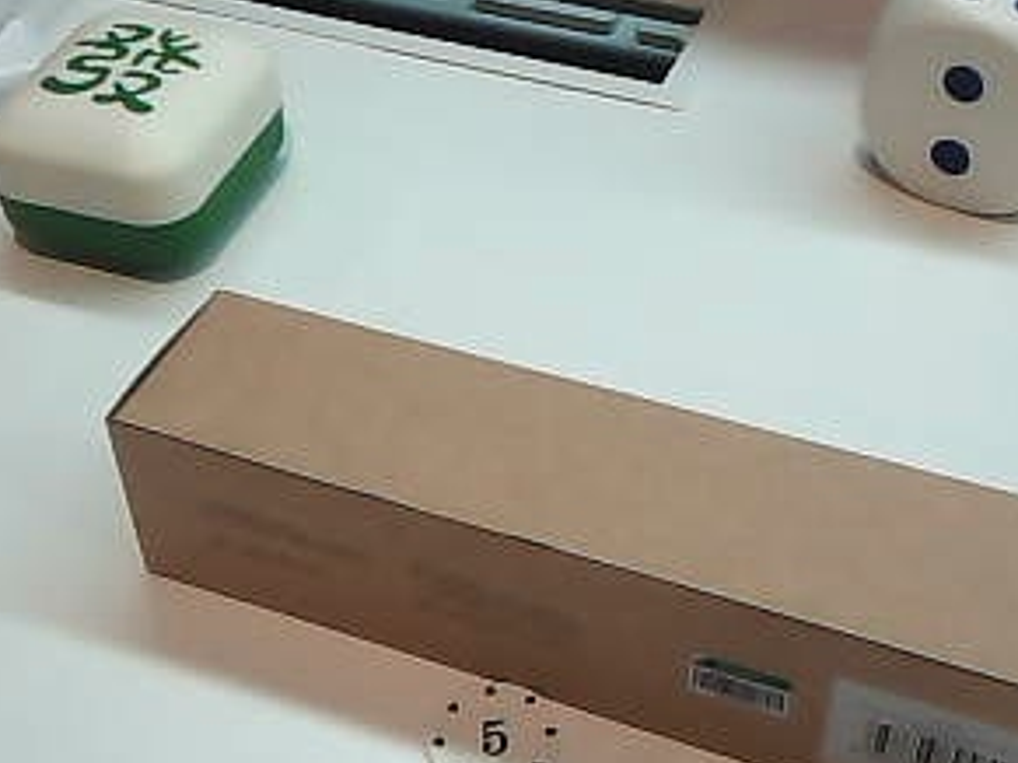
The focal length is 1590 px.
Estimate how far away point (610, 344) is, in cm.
57.5
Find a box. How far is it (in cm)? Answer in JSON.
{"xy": [932, 645], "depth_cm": 39.6}
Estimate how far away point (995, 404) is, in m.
0.546
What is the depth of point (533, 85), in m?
0.692
